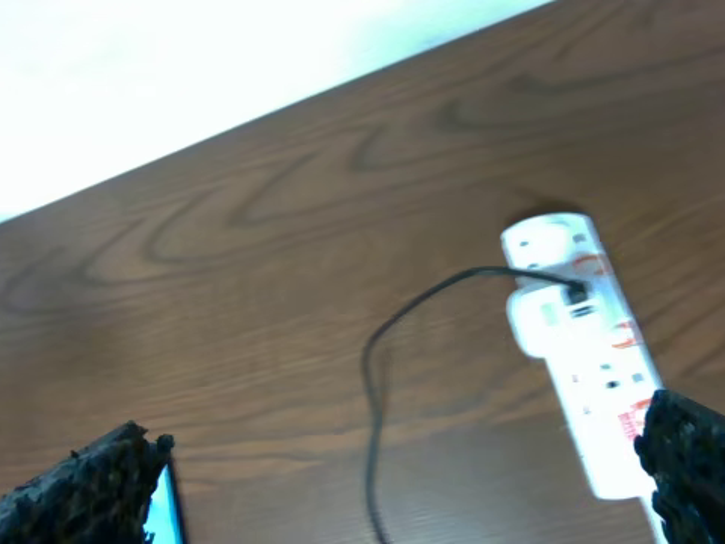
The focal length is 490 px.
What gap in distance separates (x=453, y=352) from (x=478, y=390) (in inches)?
1.40

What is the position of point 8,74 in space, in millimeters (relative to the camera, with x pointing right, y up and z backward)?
(-292, 163, -410)

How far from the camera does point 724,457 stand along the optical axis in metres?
0.070

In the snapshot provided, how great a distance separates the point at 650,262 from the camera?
0.374 meters

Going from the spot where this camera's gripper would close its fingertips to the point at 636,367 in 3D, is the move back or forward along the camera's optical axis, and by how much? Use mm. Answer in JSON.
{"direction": "forward", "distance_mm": 243}

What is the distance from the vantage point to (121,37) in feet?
1.309

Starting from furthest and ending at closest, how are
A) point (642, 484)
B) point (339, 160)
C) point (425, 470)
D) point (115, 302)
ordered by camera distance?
point (115, 302)
point (339, 160)
point (425, 470)
point (642, 484)

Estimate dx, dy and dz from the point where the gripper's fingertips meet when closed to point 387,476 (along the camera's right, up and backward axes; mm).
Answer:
(18, -130, -299)

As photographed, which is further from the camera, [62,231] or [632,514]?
[62,231]

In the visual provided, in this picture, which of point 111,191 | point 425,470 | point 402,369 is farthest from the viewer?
point 111,191

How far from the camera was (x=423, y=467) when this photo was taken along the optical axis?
387 millimetres

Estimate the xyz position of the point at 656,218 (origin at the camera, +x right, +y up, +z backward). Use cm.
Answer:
(23.4, 4.3, -38.1)

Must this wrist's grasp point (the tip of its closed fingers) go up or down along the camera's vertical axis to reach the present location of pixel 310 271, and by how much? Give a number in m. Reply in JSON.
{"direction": "up", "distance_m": 0.035}

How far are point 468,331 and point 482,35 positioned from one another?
0.288 metres

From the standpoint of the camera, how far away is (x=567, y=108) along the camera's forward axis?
1.394ft

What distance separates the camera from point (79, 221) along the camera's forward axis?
56.6cm

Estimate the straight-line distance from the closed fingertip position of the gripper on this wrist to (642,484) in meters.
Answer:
0.307

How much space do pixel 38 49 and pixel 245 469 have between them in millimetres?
384

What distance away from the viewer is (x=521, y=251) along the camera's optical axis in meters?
0.375

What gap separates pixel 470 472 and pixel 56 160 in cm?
50.9

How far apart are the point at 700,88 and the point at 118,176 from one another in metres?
0.586

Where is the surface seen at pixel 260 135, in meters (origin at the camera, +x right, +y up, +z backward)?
(-0.107, 0.144, -0.518)

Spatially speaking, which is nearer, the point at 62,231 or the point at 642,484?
the point at 642,484

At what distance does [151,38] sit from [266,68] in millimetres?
101

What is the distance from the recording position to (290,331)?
1.482ft

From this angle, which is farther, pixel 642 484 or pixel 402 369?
pixel 402 369

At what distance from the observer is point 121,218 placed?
548 millimetres
